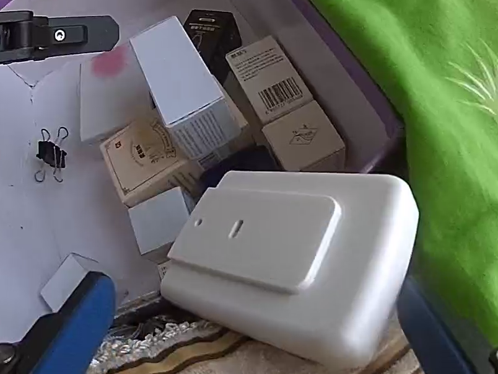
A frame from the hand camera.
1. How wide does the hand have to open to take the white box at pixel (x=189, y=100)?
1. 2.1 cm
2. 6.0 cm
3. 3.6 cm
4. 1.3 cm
3
